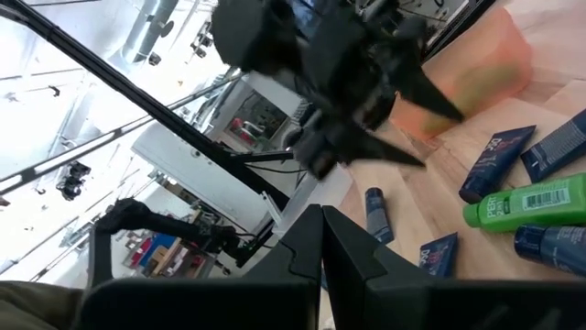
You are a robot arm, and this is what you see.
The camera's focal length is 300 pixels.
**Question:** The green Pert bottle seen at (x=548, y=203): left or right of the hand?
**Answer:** Right, judging by the image.

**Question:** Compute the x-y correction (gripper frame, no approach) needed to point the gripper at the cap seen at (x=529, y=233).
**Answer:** Aligning the claw with the cap seen at (x=529, y=233) in gripper coordinates takes 16.8 cm right and 7.0 cm down.

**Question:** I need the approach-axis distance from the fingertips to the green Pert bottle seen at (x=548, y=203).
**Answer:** 10.5 cm forward.

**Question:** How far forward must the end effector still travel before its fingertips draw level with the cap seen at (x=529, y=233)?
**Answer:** Close to 9.4 cm.

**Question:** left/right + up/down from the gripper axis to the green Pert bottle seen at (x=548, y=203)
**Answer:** The in-plane displacement from the gripper axis to the green Pert bottle seen at (x=548, y=203) amounts to 18.5 cm right and 5.0 cm down.

